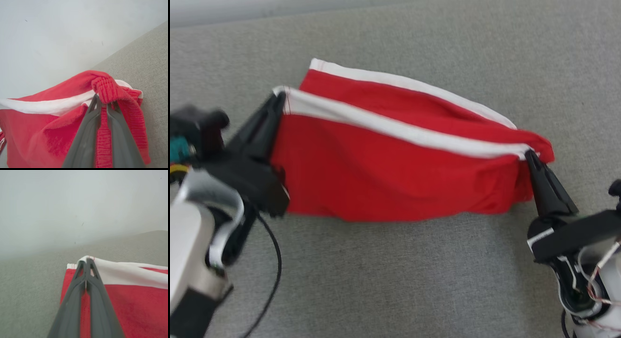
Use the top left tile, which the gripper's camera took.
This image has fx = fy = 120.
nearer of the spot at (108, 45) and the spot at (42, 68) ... spot at (108, 45)
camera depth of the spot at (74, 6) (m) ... 0.392
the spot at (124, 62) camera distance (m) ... 0.233
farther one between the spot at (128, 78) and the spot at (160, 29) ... spot at (160, 29)
